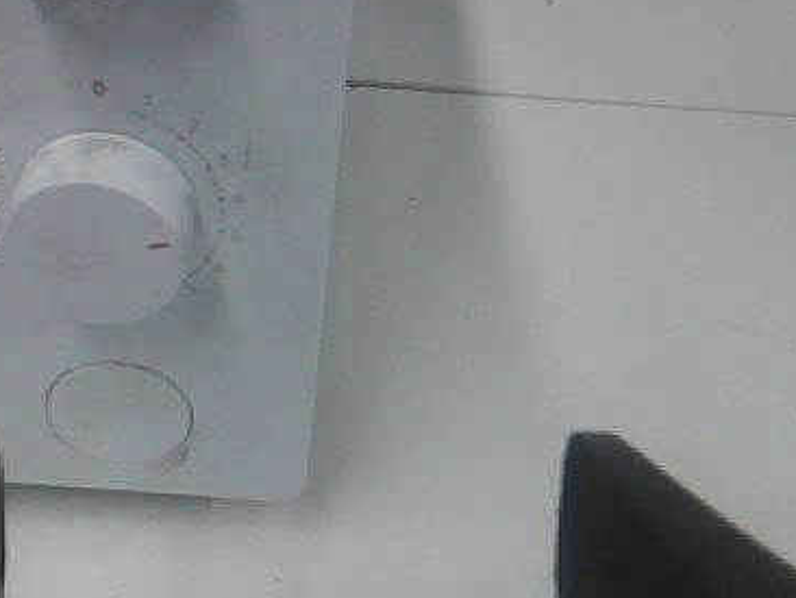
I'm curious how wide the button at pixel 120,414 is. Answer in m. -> 0.035 m
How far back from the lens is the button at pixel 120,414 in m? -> 0.260 m
